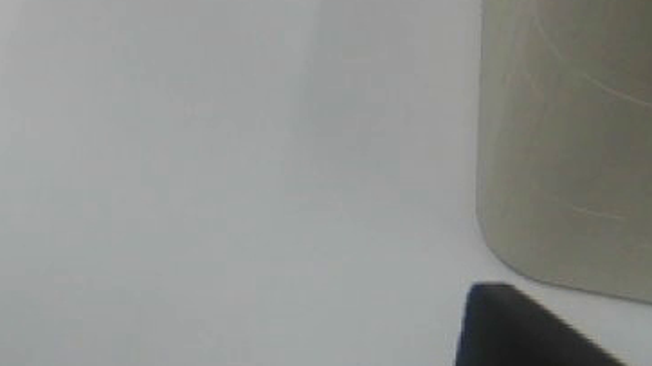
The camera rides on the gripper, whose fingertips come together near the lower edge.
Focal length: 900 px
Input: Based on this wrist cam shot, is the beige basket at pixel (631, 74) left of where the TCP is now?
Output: No.
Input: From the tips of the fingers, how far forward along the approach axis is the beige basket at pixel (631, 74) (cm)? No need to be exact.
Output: 16
